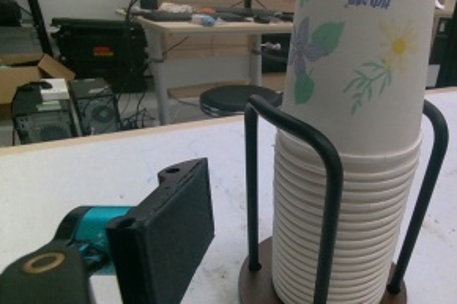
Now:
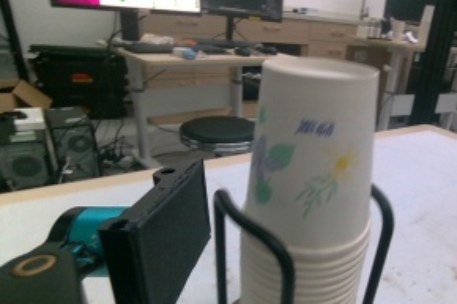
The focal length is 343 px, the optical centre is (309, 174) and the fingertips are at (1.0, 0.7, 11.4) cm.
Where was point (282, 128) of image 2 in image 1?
[329, 2]
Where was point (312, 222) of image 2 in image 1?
[362, 120]
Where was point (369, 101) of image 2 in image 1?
out of view
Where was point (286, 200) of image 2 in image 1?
[331, 94]
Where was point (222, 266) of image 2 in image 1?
[254, 202]
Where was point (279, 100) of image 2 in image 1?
out of view
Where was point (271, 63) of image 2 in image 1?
out of view
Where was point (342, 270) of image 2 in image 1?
[392, 183]
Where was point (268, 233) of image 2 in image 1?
[313, 128]
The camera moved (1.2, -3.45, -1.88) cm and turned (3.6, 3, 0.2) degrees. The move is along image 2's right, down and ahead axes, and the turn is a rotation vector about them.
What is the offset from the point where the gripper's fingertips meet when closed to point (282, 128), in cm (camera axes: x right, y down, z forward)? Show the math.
Match in image 1: (329, 2)
Lens distortion: small
Without the rotation = (329, 2) rotated by (-3.6, -3, -0.2) degrees = (310, 28)
Parallax in y = 28 − 128 = -100 px
Pixels from centre = 28 − 174 = -146 px
Depth = (focal length × move down − pixels from centre × move ahead) / parallax = (343 × (-3.45) − (-146) × (-1.88)) / (-100) = (-1183.35 − 274.48) / (-100) = -1457.83 / (-100) = 14.6 cm
Right of the camera = (x − centre x) × depth / focal length = (282 − 309) × 14.6 / 343 = -1.1 cm
Down from the camera = (y − centre y) × depth / focal length = (128 − 174) × 14.6 / 343 = -2.0 cm
From the fingertips = (right, down, depth) − fingertips = (-1.1, -2.0, 14.6) − (1.0, 0.7, 11.4) = (-2.1, -2.7, 3.2) cm
Between the fingers? no
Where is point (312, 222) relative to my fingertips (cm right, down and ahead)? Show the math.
Match in image 1: (362, 120)
Lens distortion: small
Without the rotation = (362, 120) rotated by (-3.6, -3, -0.2) degrees = (343, 142)
Parallax in y = 142 − 222 = -80 px
Pixels from centre = 142 − 174 = -32 px
Depth = (focal length × move down − pixels from centre × move ahead) / parallax = (343 × (-3.45) − (-32) × (-1.88)) / (-80) = (-1183.35 − 60.16) / (-80) = -1243.51 / (-80) = 15.5 cm
Right of the camera = (x − centre x) × depth / focal length = (312 − 309) × 15.5 / 343 = 0.1 cm
Down from the camera = (y − centre y) × depth / focal length = (222 − 174) × 15.5 / 343 = 2.2 cm
From the fingertips = (right, down, depth) − fingertips = (0.1, 2.2, 15.5) − (1.0, 0.7, 11.4) = (-0.9, 1.5, 4.1) cm
Between the fingers? no
